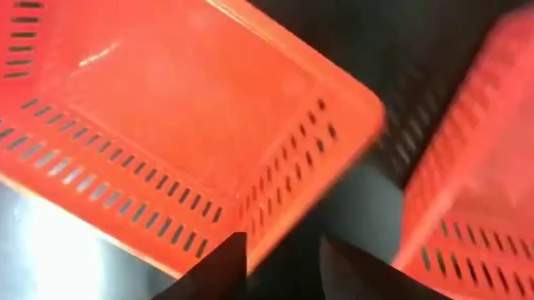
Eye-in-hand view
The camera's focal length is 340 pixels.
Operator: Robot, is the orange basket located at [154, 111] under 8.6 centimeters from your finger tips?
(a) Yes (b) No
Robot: (b) No
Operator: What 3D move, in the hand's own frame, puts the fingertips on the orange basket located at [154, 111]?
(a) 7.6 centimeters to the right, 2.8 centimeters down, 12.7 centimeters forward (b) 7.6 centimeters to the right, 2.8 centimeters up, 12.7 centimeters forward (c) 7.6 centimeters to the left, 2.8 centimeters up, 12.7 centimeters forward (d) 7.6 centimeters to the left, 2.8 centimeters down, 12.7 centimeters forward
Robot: (c) 7.6 centimeters to the left, 2.8 centimeters up, 12.7 centimeters forward
